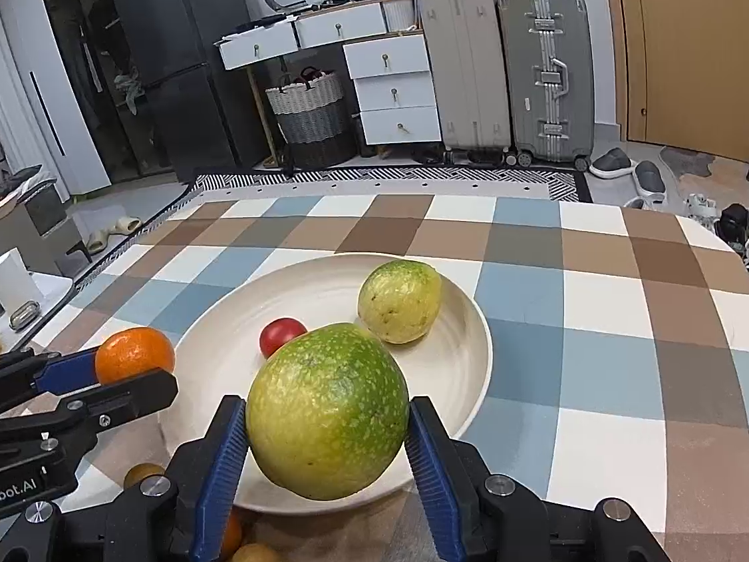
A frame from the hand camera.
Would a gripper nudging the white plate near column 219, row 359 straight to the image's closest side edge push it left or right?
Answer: Left
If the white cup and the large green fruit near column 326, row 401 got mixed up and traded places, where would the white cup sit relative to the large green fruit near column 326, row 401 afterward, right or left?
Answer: Right
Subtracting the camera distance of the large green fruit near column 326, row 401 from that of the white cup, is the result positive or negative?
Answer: Positive
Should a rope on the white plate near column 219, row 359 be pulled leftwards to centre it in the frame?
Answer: No
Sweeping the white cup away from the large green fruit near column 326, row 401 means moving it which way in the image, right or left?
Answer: Left
